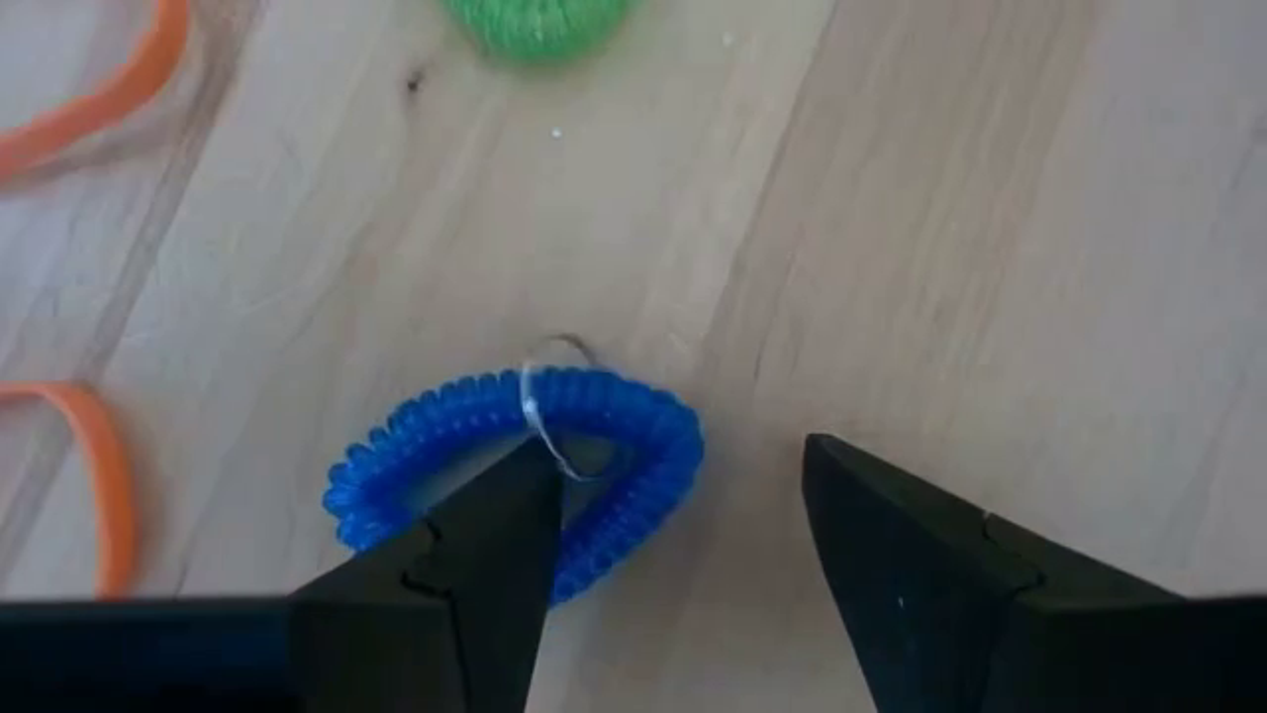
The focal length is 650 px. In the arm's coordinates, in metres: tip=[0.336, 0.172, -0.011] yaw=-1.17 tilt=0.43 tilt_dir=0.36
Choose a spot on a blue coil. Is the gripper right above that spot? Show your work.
Blue coil: pixel (596, 405)
Where the gripper would land: (693, 462)
Error right in the picture ≈ -0.017 m
Error up in the picture ≈ 0.009 m
Picture right, in the arm's axes = (cos(yaw), sin(yaw)) = (cos(-1.17), sin(-1.17)) = (0.390, -0.921)
Picture up, in the arm's axes = (-sin(yaw), cos(yaw)) = (0.921, 0.390)
Move = error right * picture right + error up * picture up = -0.017 * (0.390, -0.921) + 0.009 * (0.921, 0.390) = (0.002, 0.019) m
Goal = tip + move = (0.336, 0.172) + (0.002, 0.019) = (0.338, 0.191) m
Length of the move = sqrt(0.002^2 + 0.019^2) = 0.019 m
Lined up (within 0.02 m)? 0.019 < 0.02, so yes
